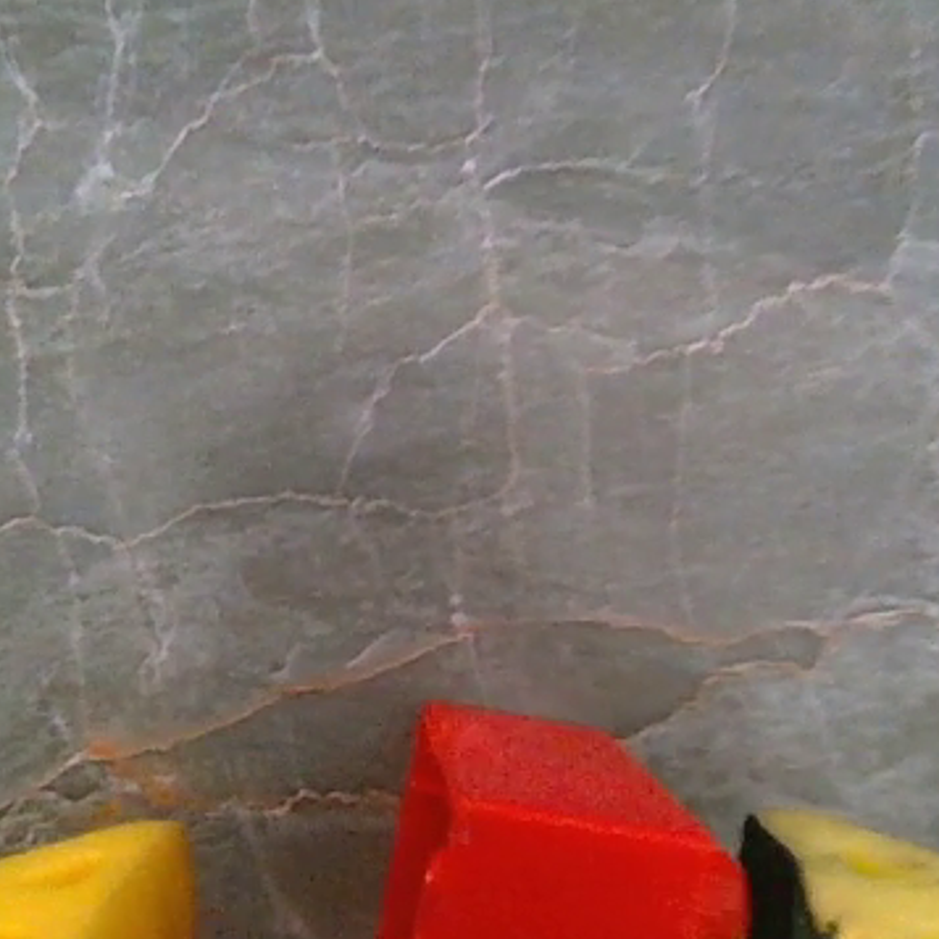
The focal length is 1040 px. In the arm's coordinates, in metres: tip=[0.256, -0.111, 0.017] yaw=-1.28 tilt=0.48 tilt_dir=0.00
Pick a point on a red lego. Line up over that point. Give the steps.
Red lego: pixel (543, 903)
Spot straight below the gripper: (458, 869)
Gap right in the picture ≈ 0.003 m
Gap up in the picture ≈ 0.006 m (measured in the arm's xy plane; from this camera angle, the point appears below the landing spot)
Picture right, in the arm's axes = (cos(yaw), sin(yaw)) = (cos(-1.28), sin(-1.28)) = (0.287, -0.958)
Picture up, in the arm's axes = (-sin(yaw), cos(yaw)) = (0.958, 0.287)
Move = gap right × picture right + gap up × picture up = 0.003 × (0.287, -0.958) + 0.006 × (0.958, 0.287) = (0.007, -0.001) m
New position = tip + move = (0.256, -0.111) + (0.007, -0.001) = (0.263, -0.112) m
Distance to move = √(0.007² + (-0.001)²) = 0.007 m
Lined up already (within 0.02 m)? 0.007 < 0.02, so yes
